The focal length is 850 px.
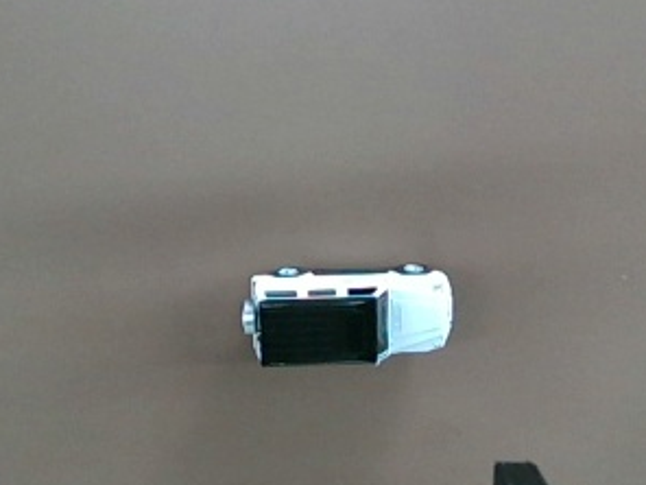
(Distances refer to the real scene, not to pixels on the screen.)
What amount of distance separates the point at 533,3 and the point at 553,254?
160mm

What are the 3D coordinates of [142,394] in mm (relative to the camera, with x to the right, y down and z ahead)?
(-119, 99, 567)

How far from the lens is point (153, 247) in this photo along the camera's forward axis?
54.1 centimetres

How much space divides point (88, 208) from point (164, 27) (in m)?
0.125

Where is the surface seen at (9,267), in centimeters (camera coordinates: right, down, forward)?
(-20.2, 1.6, 54.1)

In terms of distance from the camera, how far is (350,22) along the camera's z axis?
0.508 metres

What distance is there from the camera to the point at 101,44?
1.660 feet

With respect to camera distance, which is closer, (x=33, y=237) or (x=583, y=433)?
(x=33, y=237)

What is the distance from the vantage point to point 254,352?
1.846 ft

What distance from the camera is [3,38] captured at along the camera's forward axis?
0.503 m

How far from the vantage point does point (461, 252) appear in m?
0.549

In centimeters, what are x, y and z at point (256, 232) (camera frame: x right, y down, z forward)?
(-4.3, -0.7, 54.1)

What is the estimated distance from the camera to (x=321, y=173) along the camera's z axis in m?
0.533

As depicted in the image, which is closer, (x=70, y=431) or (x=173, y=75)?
(x=173, y=75)

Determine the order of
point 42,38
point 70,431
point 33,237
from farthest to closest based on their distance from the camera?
point 70,431, point 33,237, point 42,38

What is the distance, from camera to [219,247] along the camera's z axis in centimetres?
54.3

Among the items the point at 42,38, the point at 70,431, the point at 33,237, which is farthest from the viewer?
the point at 70,431

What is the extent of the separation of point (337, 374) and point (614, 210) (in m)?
0.208

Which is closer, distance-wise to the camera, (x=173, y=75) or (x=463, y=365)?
(x=173, y=75)

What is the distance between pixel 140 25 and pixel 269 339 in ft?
0.673

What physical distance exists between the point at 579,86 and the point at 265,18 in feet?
0.653

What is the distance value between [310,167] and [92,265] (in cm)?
15.4

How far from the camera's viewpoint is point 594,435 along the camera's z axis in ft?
1.914
